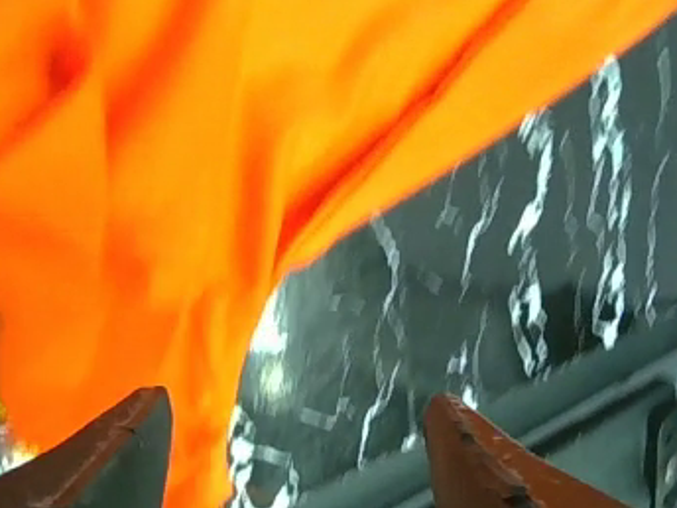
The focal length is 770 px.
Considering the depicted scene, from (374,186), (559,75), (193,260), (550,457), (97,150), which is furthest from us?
(550,457)

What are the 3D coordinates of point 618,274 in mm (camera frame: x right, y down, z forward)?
(141, 11, 392)

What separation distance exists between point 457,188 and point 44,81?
0.17m

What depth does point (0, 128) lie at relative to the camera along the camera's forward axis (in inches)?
7.21

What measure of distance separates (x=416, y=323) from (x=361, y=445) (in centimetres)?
5.3

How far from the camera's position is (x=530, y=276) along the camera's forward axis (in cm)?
34.9

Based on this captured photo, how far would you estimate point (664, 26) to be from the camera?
1.260 ft

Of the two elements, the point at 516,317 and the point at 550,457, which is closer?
the point at 516,317

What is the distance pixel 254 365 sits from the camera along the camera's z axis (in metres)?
0.26

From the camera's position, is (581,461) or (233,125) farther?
(581,461)

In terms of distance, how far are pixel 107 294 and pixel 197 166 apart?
47 millimetres

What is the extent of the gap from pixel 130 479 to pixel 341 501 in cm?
20.1

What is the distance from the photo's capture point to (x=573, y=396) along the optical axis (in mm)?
395

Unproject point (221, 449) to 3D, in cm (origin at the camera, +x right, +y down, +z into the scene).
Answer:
(-3.9, 6.6, 25.2)

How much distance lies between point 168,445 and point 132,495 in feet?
0.10

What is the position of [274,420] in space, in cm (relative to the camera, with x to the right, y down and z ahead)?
(-2.3, 6.0, 27.1)

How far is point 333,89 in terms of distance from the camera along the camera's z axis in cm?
26.1

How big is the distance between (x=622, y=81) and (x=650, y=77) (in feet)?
0.08

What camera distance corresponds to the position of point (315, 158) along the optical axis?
25.9cm

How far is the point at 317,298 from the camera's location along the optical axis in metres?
0.28

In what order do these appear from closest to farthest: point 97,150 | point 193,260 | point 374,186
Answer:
point 97,150 → point 193,260 → point 374,186

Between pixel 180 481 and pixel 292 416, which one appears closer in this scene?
pixel 180 481

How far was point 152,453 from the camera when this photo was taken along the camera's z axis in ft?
0.43
